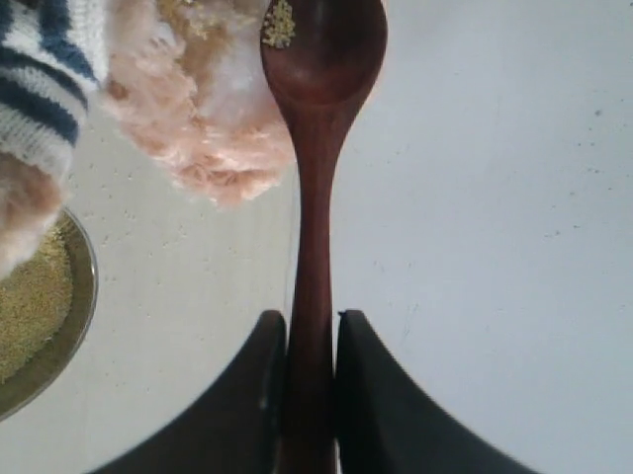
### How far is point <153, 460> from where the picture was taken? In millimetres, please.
60 mm

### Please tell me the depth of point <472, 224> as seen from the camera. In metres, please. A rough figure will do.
0.41 m

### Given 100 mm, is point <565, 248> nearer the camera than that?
no

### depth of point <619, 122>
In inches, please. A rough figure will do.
14 in

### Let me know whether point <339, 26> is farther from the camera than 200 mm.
no

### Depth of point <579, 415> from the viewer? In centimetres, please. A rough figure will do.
37 cm

